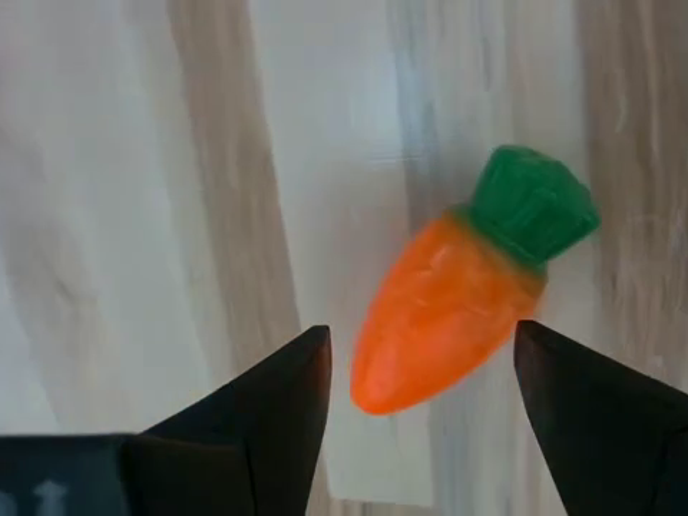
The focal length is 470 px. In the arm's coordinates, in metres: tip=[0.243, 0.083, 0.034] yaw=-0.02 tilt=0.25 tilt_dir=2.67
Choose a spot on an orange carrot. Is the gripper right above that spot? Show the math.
Orange carrot: at (447, 311)
Going straight down, the gripper lands at: (426, 324)
Error right in the picture: about 0.006 m
Error up in the picture: about 0.004 m
Picture right, in the arm's axes = (cos(yaw), sin(yaw)) = (cos(-0.02), sin(-0.02)) = (1.000, -0.020)
Picture up, in the arm's axes = (-sin(yaw), cos(yaw)) = (0.020, 1.000)
Move = error right * picture right + error up * picture up = 0.006 * (1.000, -0.020) + 0.004 * (0.020, 1.000) = (0.006, 0.004) m
New position = tip + move = (0.243, 0.083) + (0.006, 0.004) = (0.249, 0.087) m
Length of the move = sqrt(0.006^2 + 0.004^2) = 0.007 m
Lined up (within 0.02 m)? 0.007 < 0.02, so yes
